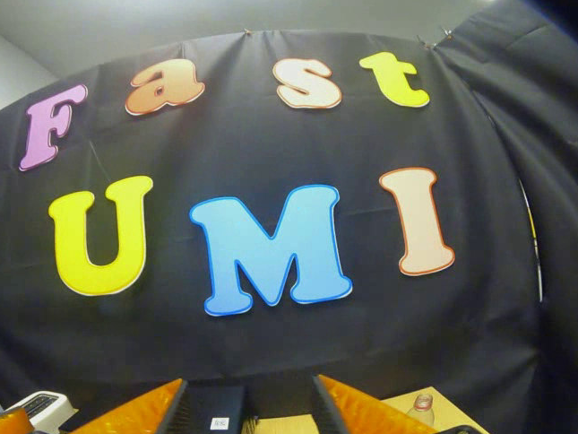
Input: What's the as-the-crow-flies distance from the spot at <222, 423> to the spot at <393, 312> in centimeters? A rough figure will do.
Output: 51
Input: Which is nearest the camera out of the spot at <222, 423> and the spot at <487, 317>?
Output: spot at <222, 423>
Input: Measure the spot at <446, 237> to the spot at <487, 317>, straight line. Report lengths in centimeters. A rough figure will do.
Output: 32
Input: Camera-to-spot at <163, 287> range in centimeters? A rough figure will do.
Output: 62
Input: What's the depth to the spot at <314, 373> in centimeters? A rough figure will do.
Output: 61
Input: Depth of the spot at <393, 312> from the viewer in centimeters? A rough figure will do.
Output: 67
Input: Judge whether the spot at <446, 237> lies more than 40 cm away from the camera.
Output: Yes
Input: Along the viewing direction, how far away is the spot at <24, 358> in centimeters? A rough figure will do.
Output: 47
